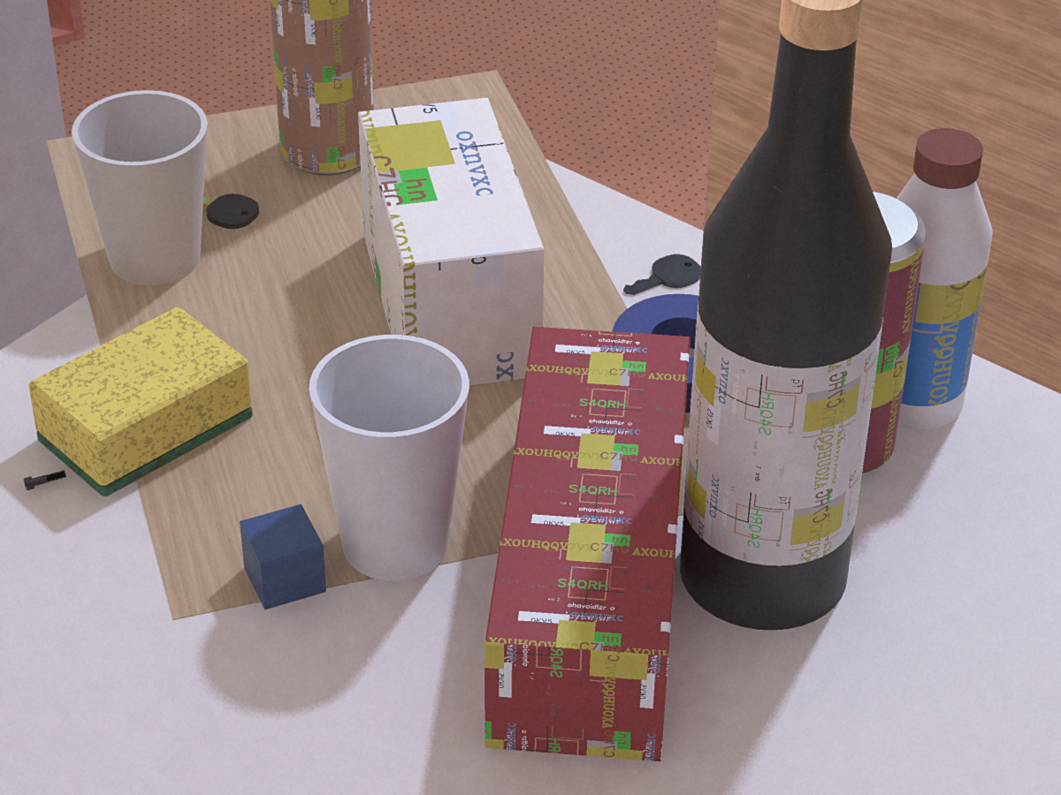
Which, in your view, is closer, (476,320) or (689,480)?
(689,480)

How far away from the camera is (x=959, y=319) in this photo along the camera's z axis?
109.8 centimetres

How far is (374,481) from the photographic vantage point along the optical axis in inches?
39.64

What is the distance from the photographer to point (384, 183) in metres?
1.153

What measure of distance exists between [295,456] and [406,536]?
0.108 m

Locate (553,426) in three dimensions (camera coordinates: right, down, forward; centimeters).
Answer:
(1.0, 1.3, 104.0)

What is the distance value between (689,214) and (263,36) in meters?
0.626

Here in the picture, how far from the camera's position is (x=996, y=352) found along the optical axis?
165.3 centimetres

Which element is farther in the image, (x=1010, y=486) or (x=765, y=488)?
(x=1010, y=486)

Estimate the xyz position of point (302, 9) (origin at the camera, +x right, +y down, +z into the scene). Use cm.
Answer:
(-11.9, -20.3, 122.5)

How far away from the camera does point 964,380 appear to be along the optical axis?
1.132 metres

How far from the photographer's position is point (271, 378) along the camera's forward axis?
3.815 ft

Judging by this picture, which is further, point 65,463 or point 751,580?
point 65,463

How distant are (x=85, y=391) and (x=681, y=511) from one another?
284mm

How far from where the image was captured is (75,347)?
118.1cm

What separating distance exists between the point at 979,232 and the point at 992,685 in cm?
21.0

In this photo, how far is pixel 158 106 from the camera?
3.974 feet
